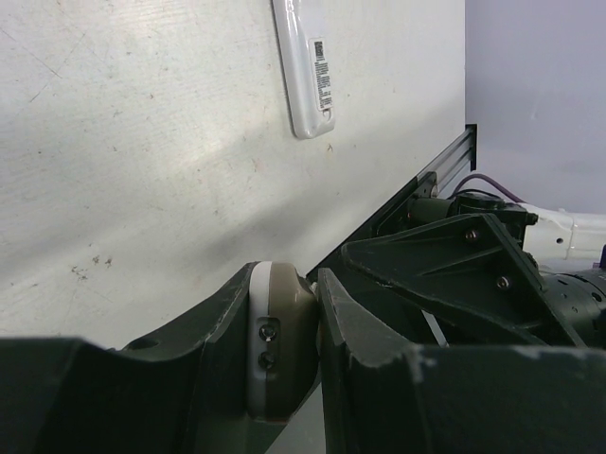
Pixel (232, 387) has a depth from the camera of 9.1 centimeters.
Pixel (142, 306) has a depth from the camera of 23.9 centimeters.
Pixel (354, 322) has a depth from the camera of 9.0 centimeters.
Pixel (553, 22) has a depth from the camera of 56.1 centimeters.
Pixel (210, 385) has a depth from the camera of 7.1 centimeters.
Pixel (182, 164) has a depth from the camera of 24.5 centimeters.
